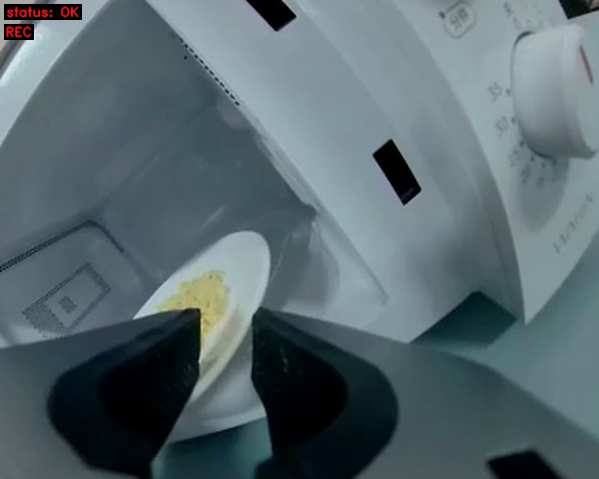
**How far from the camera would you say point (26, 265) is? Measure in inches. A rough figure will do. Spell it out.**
Seven inches.

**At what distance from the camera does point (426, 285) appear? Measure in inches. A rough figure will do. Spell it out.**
Five inches.

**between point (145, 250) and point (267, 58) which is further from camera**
Point (145, 250).

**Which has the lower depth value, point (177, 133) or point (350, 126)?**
Point (350, 126).

